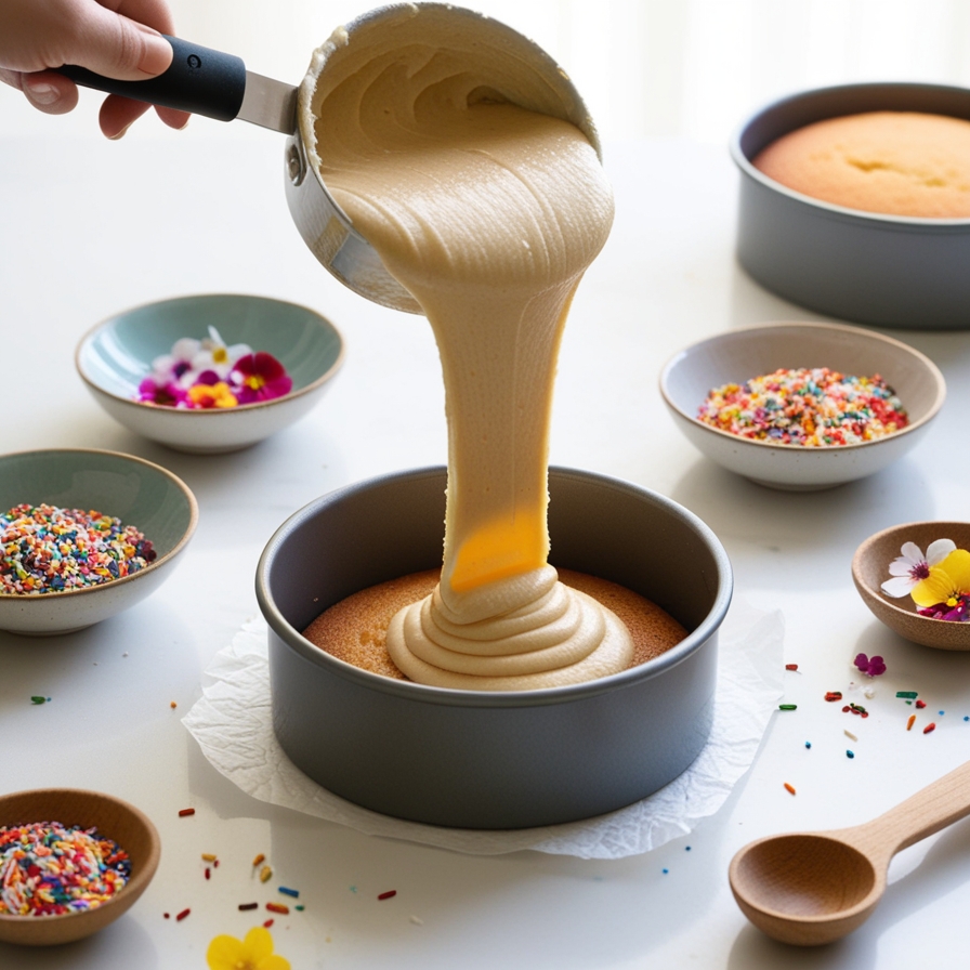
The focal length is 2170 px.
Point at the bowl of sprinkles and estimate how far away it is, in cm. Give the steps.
Pixel: (801, 401)
Endpoints: (663, 396), (942, 405)
Size in the image = √((942 − 663)² + (405 − 396)²) = 279 px
Physical size ≈ 11.6 cm
Depth = focal length × physical size / size in the image = 2170 × 11.6 / 279 = 90.2 cm
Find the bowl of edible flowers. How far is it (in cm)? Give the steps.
Pixel: (209, 367)
Endpoints: (81, 376), (341, 361)
Size in the image = √((341 − 81)² + (376 − 361)²) = 260 px
Physical size ≈ 11.2 cm
Depth = focal length × physical size / size in the image = 2170 × 11.2 / 260 = 93.5 cm
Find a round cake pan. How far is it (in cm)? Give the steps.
Pixel: (490, 728)
Endpoints: (270, 663), (715, 663)
Size in the image = 715 − 270 = 445 px
Physical size ≈ 14.4 cm
Depth = focal length × physical size / size in the image = 2170 × 14.4 / 445 = 70.2 cm
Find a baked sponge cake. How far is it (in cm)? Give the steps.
Pixel: (384, 599)
Endpoints: (303, 631), (673, 618)
Size in the image = √((673 − 303)² + (631 − 618)²) = 370 px
Physical size ≈ 13.3 cm
Depth = focal length × physical size / size in the image = 2170 × 13.3 / 370 = 78.0 cm
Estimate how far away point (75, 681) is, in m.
0.770
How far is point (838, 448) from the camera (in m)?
0.849
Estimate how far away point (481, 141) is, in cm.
70.9
